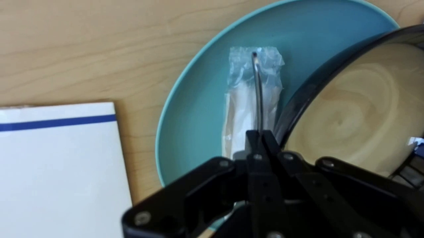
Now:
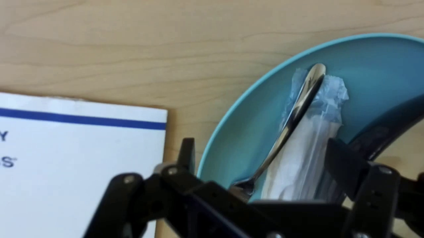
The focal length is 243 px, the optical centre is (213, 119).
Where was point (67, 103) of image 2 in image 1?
[13, 112]
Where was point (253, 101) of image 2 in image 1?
[193, 80]
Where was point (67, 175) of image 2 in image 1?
[34, 177]
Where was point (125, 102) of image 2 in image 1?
[71, 101]
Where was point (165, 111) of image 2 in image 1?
[111, 103]
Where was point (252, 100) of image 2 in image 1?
[192, 80]
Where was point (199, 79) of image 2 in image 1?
[137, 67]
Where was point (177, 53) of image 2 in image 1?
[108, 46]
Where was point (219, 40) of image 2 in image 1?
[147, 27]
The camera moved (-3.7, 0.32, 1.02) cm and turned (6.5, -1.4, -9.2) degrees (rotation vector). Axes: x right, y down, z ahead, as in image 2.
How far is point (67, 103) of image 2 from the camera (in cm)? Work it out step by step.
Match in image 1: (13, 112)
Lens distortion: small
Without the rotation = (13, 112) rotated by (-6.5, 1.4, 9.2) degrees = (25, 109)
Parallax in x = 25 - 67 = -42 px
Pixels from centre = 25 - 213 = -188 px
Depth = (focal length * move right - pixels from centre * move ahead) / parallax = (243 * (-3.7) - (-188) * 1.02) / (-42) = (-899.1 - (-191.76)) / (-42) = -707.34 / (-42) = 16.8 cm
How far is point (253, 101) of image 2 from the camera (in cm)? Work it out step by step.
Match in image 1: (193, 80)
Lens distortion: small
Without the rotation = (193, 80) rotated by (-6.5, 1.4, 9.2) degrees = (203, 106)
Parallax in x = 203 - 253 = -50 px
Pixels from centre = 203 - 213 = -10 px
Depth = (focal length * move right - pixels from centre * move ahead) / parallax = (243 * (-3.7) - (-10) * 1.02) / (-50) = (-899.1 - (-10.2)) / (-50) = -888.9 / (-50) = 17.8 cm
